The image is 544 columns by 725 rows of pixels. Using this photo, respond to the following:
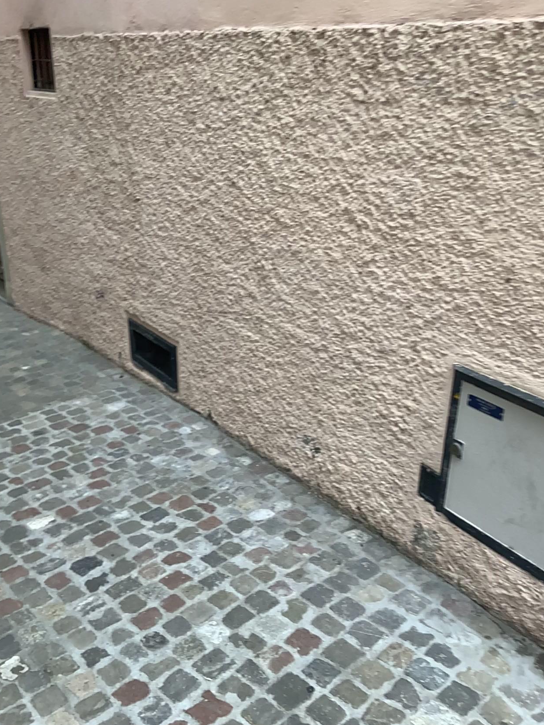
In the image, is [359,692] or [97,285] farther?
[97,285]

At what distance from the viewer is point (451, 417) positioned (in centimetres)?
221

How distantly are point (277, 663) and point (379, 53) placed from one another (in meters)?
1.86

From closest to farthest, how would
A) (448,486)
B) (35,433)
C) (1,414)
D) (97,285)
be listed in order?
(448,486)
(35,433)
(1,414)
(97,285)

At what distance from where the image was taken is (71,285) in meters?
4.52

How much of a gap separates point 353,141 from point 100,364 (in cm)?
267

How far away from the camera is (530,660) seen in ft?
6.74

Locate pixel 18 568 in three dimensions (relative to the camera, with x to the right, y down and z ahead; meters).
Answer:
(-0.90, 0.73, 2.48)

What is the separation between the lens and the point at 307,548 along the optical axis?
2592 millimetres

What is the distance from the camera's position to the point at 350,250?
2487 mm

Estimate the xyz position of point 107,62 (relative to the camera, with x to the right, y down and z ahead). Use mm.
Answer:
(-852, -1549, 3634)

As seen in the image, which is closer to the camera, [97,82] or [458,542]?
[458,542]

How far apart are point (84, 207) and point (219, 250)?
1348 mm

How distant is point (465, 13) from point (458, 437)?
1222 mm

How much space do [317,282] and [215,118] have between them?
35.9 inches

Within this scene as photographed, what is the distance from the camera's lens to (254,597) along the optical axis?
2.31 metres

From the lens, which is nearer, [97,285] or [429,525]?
[429,525]

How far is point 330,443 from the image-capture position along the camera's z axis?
284 centimetres

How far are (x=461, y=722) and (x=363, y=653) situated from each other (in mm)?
340

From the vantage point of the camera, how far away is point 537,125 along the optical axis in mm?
1785

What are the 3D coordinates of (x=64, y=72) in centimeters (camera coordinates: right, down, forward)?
(-114, -160, 387)

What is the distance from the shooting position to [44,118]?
14.2 feet

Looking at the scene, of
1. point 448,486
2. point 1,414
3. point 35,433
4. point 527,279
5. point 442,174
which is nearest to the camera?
point 527,279
